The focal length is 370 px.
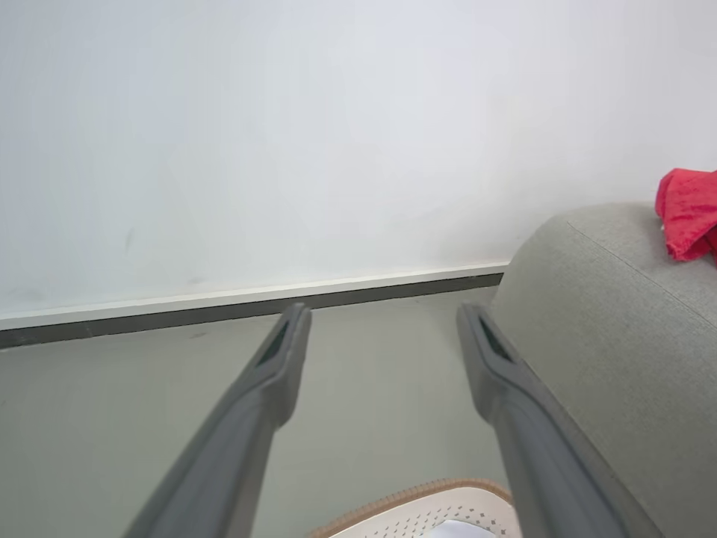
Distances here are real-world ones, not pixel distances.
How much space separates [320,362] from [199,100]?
1.523ft

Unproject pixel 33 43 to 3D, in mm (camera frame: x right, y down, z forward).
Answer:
(-384, -267, 437)

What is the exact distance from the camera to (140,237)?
60.3 centimetres

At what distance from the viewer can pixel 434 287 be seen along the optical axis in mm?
865

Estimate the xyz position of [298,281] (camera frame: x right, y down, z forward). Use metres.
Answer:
(-0.120, 0.026, 0.746)

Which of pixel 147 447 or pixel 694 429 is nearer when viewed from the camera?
pixel 694 429

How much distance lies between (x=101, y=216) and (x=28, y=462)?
1.180 feet

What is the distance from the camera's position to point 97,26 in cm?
44.7

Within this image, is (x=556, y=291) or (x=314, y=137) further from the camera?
(x=314, y=137)

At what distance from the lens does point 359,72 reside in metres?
0.561

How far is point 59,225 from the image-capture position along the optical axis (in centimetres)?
55.8

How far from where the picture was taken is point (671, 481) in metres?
0.370

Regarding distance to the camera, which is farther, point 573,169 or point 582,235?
point 573,169

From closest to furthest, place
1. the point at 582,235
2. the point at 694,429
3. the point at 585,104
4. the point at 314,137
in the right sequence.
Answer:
the point at 694,429 → the point at 582,235 → the point at 314,137 → the point at 585,104

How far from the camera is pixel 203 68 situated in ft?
1.650

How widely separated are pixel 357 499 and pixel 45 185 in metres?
0.620

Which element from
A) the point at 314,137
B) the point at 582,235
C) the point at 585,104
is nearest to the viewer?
the point at 582,235

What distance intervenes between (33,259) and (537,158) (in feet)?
3.009

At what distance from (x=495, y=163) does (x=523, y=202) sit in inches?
5.41

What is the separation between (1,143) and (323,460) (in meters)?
0.612

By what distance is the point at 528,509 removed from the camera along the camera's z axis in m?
0.061

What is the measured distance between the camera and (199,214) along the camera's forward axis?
61.2 cm

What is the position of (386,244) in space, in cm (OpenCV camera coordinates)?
(5.9, -5.0, 75.7)
